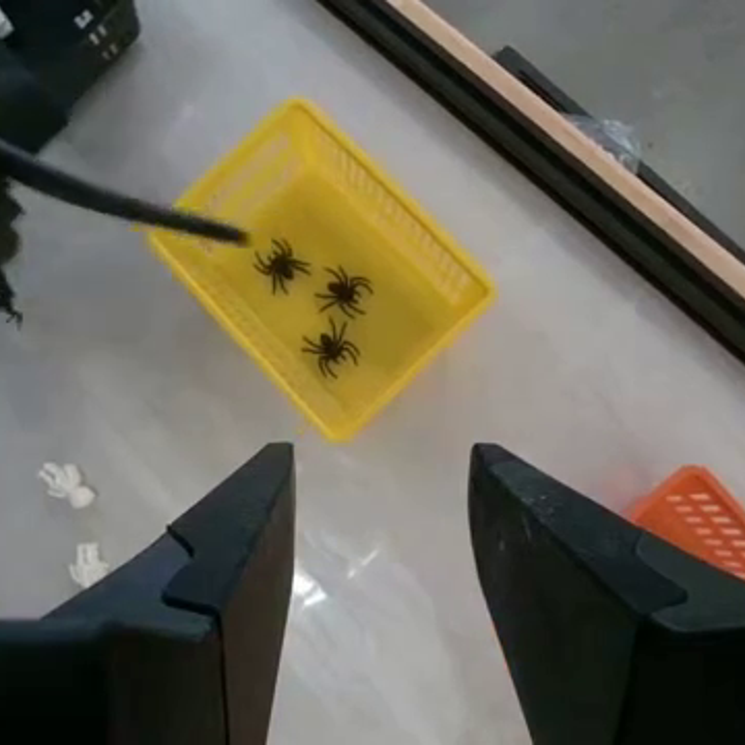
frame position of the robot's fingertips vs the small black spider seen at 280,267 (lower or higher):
lower
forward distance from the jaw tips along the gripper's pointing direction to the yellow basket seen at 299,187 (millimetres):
315
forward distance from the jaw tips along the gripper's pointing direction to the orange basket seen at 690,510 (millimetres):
199
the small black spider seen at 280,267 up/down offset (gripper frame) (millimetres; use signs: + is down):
27
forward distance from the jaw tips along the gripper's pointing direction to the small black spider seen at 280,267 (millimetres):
295
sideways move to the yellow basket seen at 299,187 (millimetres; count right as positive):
-32
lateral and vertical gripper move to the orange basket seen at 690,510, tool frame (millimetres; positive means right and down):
[171, 131]
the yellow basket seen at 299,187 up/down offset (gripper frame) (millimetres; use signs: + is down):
-17
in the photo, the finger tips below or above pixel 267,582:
above
